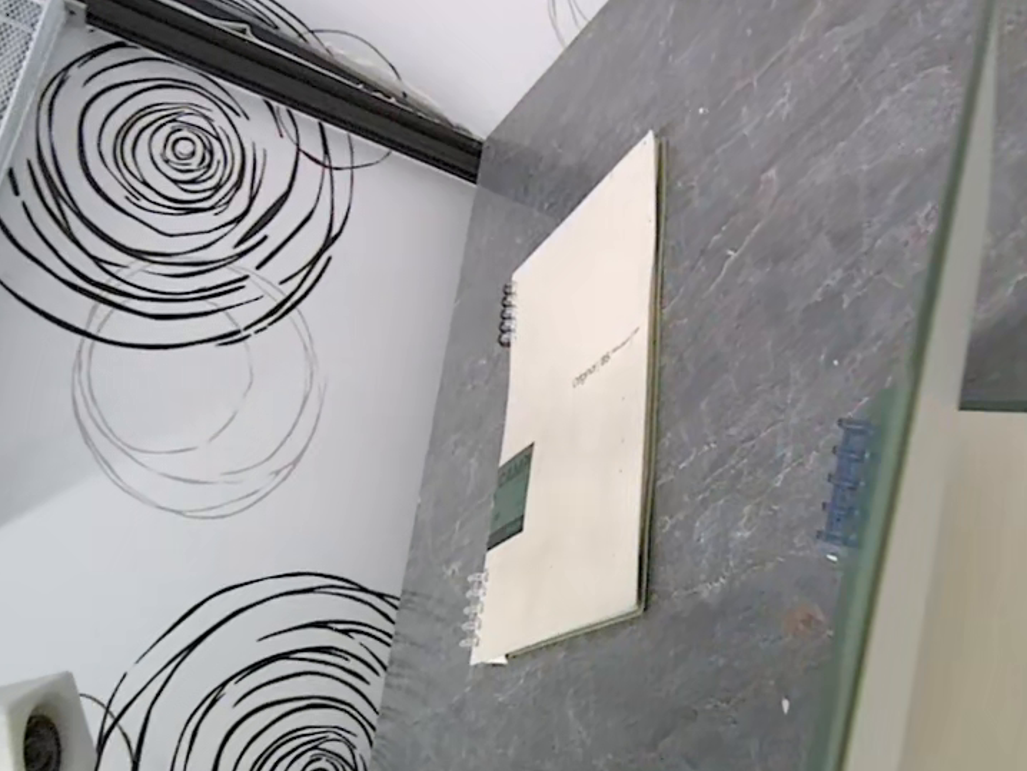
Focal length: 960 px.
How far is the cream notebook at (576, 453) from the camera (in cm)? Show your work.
True size ~ 26.6 cm
Opposite edges: (557, 638), (605, 176)
Apparent size = sqrt((605 - 557)**2 + (638 - 176)**2) = 464 px
Distance = focal length * true size / apparent size = 960 * 26.6 / 464 = 55.0 cm
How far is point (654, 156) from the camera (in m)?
0.553
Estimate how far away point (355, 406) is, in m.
0.854
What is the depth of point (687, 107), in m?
0.548
